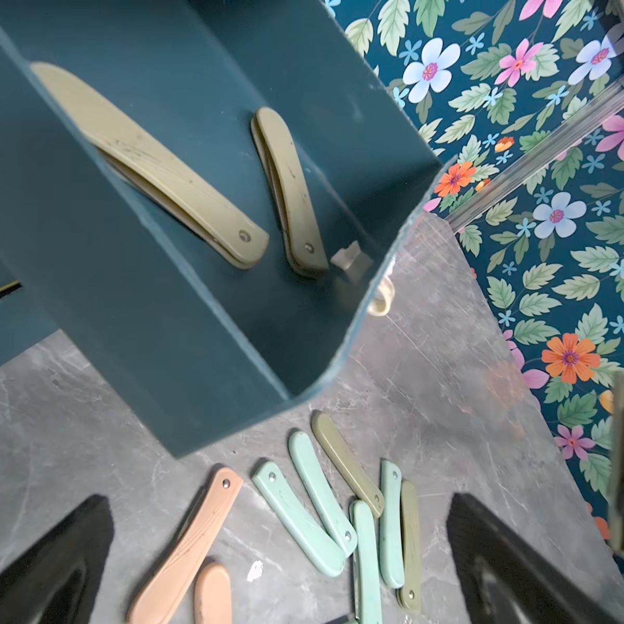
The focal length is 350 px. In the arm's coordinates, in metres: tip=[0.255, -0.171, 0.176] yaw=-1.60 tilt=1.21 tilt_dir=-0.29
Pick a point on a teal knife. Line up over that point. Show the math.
Teal knife: pixel (322, 551)
Spot straight below the gripper: (128, 560)
Gap right in the image ≈ 0.141 m
Gap up in the image ≈ 0.011 m
Image right, in the arm's axes = (cos(yaw), sin(yaw)) = (cos(-1.60), sin(-1.60)) = (-0.029, -1.000)
Image up, in the arm's axes = (-sin(yaw), cos(yaw)) = (1.000, -0.029)
Move = gap right * image right + gap up * image up = 0.141 * (-0.029, -1.000) + 0.011 * (1.000, -0.029) = (0.007, -0.141) m
Goal = tip + move = (0.255, -0.171) + (0.007, -0.141) = (0.262, -0.312) m
Distance to move = sqrt(0.007^2 + (-0.141)^2) = 0.141 m
Lined up before moving (within 0.02 m)? 0.141 >= 0.02, so no
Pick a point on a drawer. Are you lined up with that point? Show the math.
Drawer: pixel (215, 343)
Spot straight below the gripper: (128, 560)
Gap right in the image ≈ -0.041 m, ignoring height (the point only appears right of the landing spot because of the viewpoint)
Gap up in the image ≈ 0.017 m
Image right, in the arm's axes = (cos(yaw), sin(yaw)) = (cos(-1.60), sin(-1.60)) = (-0.029, -1.000)
Image up, in the arm's axes = (-sin(yaw), cos(yaw)) = (1.000, -0.029)
Move = gap right * image right + gap up * image up = -0.041 * (-0.029, -1.000) + 0.017 * (1.000, -0.029) = (0.018, 0.041) m
Goal = tip + move = (0.255, -0.171) + (0.018, 0.041) = (0.273, -0.130) m
Distance to move = sqrt(0.018^2 + 0.041^2) = 0.045 m
Lined up (within 0.02 m)? 0.045 >= 0.02, so no
